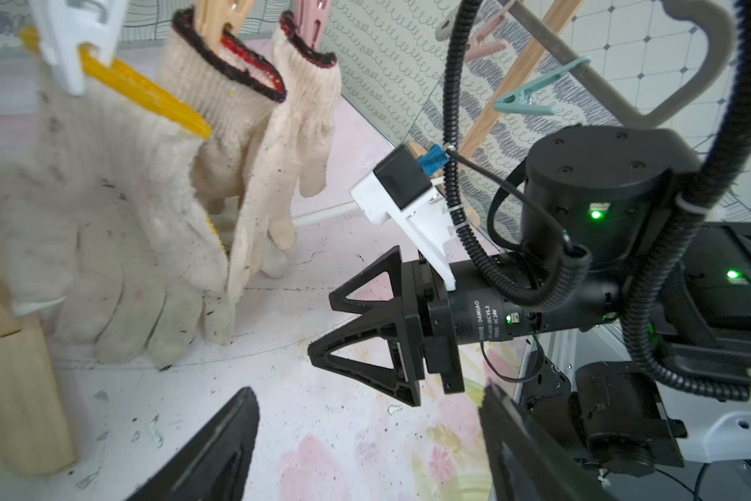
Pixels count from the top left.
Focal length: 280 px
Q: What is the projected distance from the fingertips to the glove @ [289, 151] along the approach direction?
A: Looking down the gripper's axis, the fingertips are behind the glove @ [289, 151] by 18.7 cm.
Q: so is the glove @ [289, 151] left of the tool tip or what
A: Yes
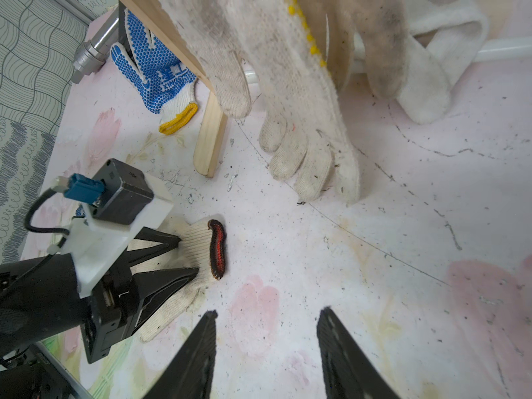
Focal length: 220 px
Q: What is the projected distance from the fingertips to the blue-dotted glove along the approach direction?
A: Looking down the gripper's axis, the fingertips are behind the blue-dotted glove by 31.3 cm.
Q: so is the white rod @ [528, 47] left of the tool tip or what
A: No
